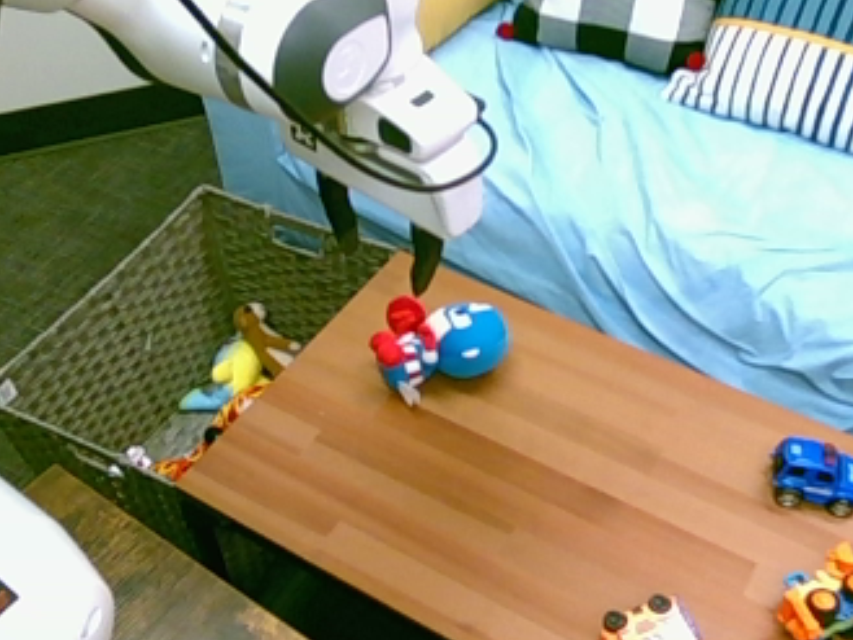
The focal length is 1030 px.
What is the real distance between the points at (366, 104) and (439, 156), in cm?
8.7
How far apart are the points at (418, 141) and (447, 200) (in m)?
0.053
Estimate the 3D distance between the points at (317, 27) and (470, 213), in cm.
21.7
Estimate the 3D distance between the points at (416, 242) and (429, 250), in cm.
1.4
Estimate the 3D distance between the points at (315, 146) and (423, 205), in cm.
12.4
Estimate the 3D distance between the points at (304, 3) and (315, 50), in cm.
3.2
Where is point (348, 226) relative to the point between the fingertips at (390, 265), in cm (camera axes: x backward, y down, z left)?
0.8, -3.5, 3.7
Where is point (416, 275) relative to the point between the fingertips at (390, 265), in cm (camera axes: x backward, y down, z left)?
4.3, 1.3, -2.5
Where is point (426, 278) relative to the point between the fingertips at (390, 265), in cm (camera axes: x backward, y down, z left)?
3.7, 1.4, -3.4
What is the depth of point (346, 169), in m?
0.853
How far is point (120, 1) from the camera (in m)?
0.456
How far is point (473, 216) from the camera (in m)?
0.809
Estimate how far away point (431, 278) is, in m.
0.912
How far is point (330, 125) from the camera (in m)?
0.667
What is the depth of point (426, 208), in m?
0.806
